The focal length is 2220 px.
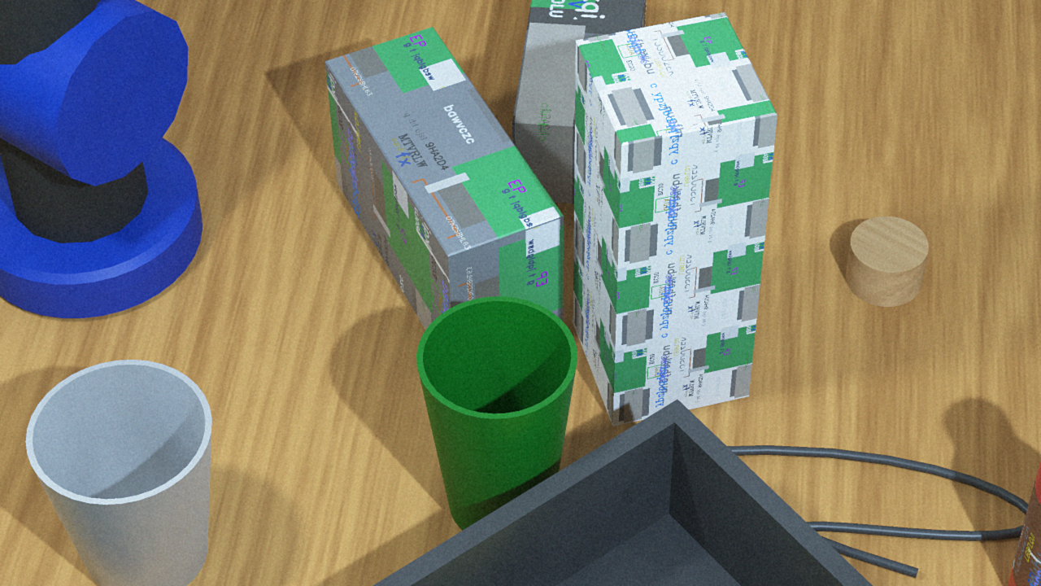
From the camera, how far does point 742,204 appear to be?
1.04 m

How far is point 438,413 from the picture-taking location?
1.02 m

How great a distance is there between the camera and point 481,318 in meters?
1.06

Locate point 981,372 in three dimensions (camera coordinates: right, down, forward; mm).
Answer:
(242, 42, 1165)

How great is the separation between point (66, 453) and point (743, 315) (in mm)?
338

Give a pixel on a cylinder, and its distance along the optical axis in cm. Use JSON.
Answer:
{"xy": [886, 261], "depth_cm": 118.2}

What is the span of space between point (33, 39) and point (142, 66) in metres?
0.06

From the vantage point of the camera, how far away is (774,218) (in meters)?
1.24

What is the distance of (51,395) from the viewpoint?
103.8 centimetres

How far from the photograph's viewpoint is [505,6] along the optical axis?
4.488 ft

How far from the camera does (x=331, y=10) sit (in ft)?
4.48

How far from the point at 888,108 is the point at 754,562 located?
1.187ft

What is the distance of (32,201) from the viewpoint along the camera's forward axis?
46.07 inches

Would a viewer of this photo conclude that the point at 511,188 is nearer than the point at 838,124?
Yes

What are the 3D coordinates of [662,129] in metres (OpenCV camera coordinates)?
(0.064, -0.074, 1.000)

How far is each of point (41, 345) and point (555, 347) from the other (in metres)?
0.30

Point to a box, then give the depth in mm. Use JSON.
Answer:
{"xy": [669, 213], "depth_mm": 1036}

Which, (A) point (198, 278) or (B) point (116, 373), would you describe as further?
(A) point (198, 278)

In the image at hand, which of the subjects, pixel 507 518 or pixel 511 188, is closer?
pixel 507 518
